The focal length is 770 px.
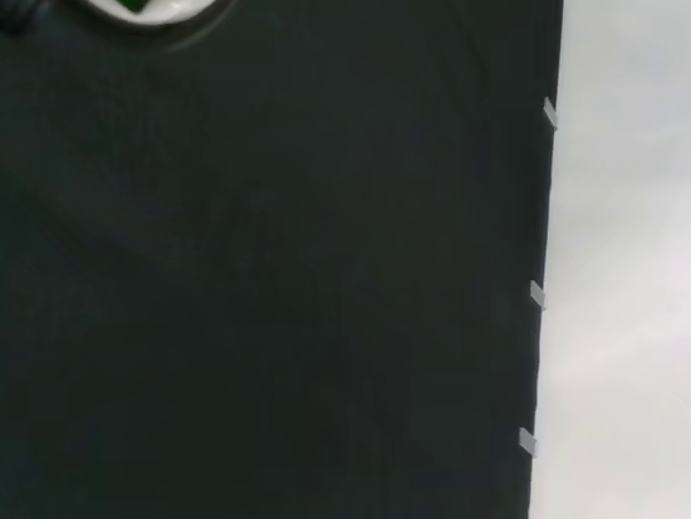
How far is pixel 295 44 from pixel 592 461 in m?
0.52

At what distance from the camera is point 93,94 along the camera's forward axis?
0.38m

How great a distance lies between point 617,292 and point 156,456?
60.9 cm

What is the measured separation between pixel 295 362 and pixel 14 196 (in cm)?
21.4

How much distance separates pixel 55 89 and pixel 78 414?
5.91 inches

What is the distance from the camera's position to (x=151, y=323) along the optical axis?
1.283 ft

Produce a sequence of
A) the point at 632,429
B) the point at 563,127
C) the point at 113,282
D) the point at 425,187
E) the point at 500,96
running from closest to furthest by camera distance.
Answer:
the point at 113,282 < the point at 425,187 < the point at 632,429 < the point at 500,96 < the point at 563,127

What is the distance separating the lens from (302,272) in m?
0.51

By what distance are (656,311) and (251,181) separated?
1.718 feet

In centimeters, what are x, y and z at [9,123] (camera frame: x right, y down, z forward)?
(-14.6, -5.9, 33.5)

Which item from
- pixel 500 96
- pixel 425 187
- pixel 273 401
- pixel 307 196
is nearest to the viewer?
pixel 273 401

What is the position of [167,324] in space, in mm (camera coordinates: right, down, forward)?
(-93, 34, 400)

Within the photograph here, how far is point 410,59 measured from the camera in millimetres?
667

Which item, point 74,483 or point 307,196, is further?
point 307,196

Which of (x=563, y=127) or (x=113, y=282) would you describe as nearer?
(x=113, y=282)

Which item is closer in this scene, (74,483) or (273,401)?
(74,483)

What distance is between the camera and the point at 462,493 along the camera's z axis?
0.67 meters

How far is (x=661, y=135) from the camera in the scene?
901 millimetres

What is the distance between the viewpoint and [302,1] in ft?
1.76

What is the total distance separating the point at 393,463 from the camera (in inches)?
22.75

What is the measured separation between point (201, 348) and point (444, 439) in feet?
0.98

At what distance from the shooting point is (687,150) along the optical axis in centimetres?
87.4

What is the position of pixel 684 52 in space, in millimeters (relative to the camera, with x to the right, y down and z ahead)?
(404, -248, 933)
